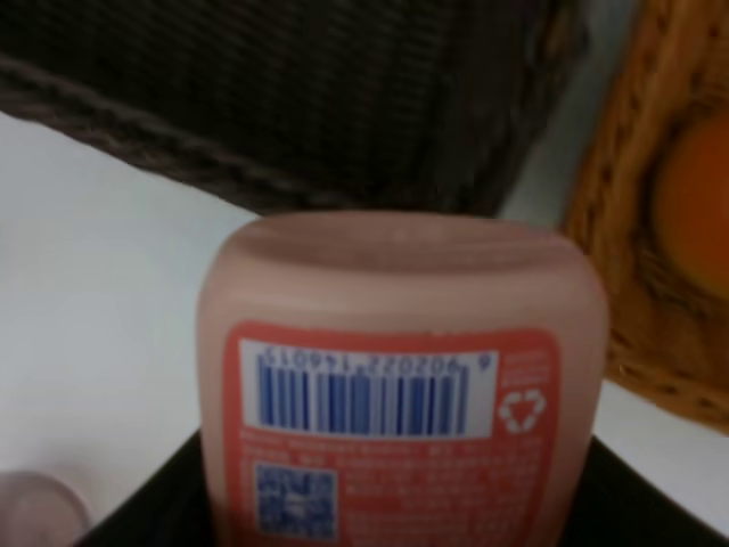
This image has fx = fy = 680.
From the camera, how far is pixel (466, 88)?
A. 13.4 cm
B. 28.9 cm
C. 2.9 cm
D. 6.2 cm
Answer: B
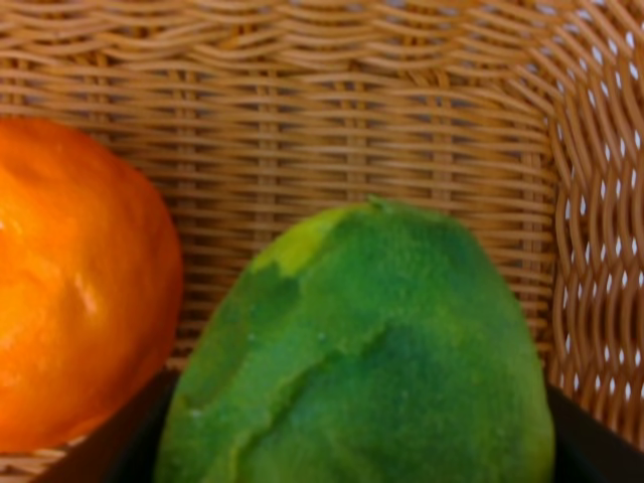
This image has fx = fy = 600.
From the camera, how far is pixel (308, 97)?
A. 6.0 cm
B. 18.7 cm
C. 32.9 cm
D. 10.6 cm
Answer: B
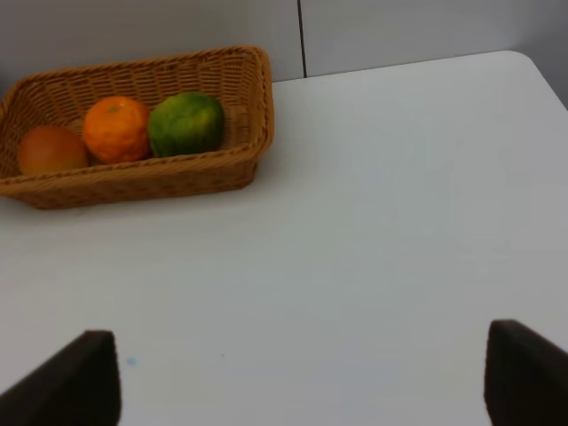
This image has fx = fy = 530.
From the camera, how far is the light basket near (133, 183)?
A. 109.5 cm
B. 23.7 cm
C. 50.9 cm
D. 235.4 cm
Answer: C
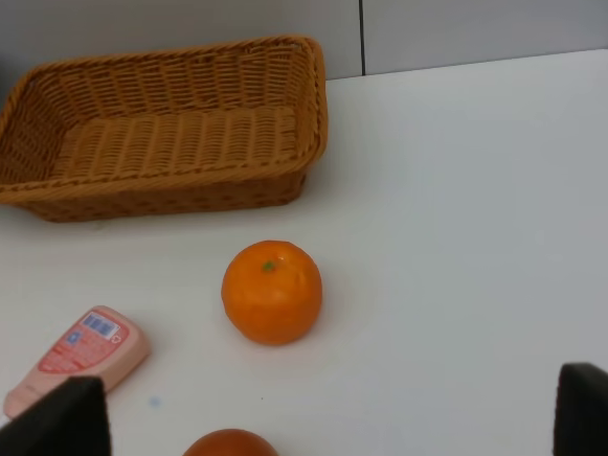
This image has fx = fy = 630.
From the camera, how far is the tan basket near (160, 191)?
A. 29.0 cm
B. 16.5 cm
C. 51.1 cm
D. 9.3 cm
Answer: C
